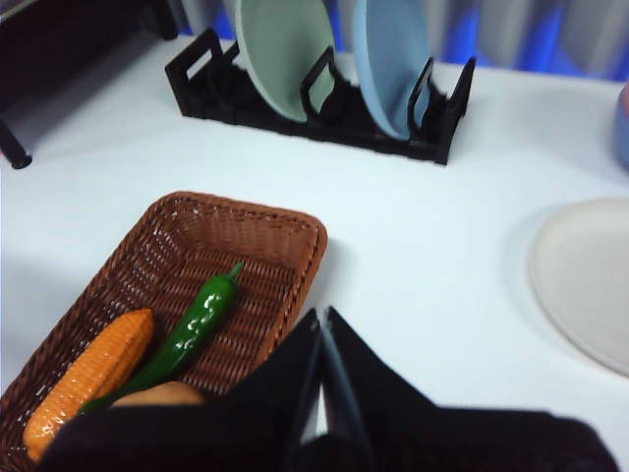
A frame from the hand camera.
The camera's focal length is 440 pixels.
### Pixel (257,206) — depth?
44.5cm

### Does pixel (580,319) appear closer to the camera than pixel (174,272) in this picture? Yes or no?
yes

### How far does the camera sit from pixel (276,218)?
44.0cm

### Estimate depth: pixel (160,247).
46.0cm

### From this vantage point, how far off is pixel (547,194)?
51.6cm

### How far is pixel (531,204) from me, looking through this camera?
50.8cm

### If you stretched a string from pixel (160,247) straight to pixel (531,204), how long would it be?
41.2cm

### Estimate the true distance between pixel (276,218) and pixel (174,272).
12.7cm

